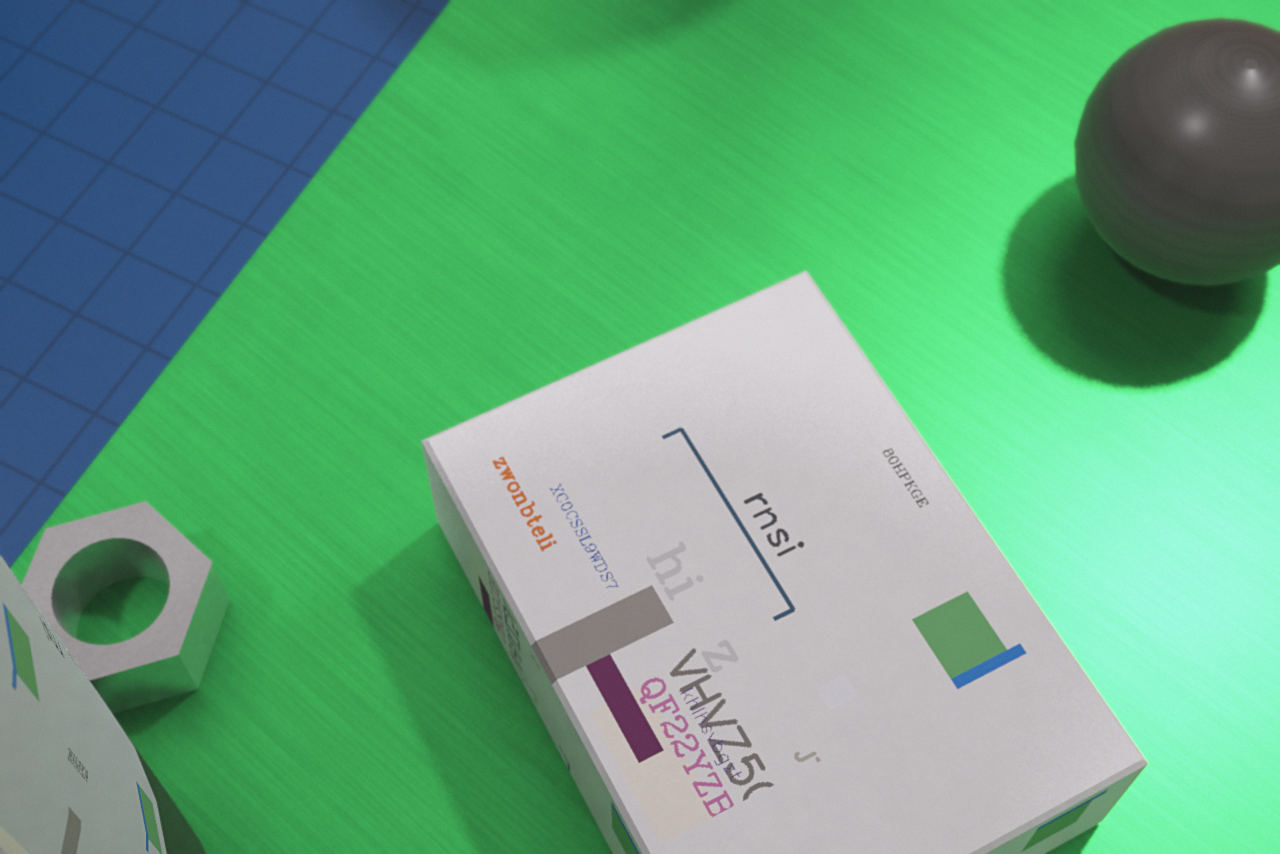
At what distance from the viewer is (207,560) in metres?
0.26

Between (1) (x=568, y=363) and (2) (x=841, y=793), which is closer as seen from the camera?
(2) (x=841, y=793)

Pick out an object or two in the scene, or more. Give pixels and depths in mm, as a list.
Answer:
- box (770, 605): 239 mm

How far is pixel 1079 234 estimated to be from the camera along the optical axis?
11.95 inches

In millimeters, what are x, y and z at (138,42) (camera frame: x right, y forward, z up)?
(-92, 322, 71)

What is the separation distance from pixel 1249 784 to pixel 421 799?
0.12 metres

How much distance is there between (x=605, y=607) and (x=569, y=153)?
0.338ft

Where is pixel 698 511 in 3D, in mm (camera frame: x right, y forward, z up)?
(8, 246, -12)

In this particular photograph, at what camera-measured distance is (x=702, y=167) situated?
310 millimetres

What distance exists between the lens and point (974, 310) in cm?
29.6

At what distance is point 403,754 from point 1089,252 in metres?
0.14

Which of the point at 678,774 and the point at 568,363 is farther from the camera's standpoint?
the point at 568,363

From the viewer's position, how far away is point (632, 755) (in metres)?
0.23

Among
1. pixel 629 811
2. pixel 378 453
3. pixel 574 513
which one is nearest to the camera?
pixel 629 811

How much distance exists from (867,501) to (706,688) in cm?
3.6

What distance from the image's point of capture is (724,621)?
0.780ft

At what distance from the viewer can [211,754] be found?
256 mm

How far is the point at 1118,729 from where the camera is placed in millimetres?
231
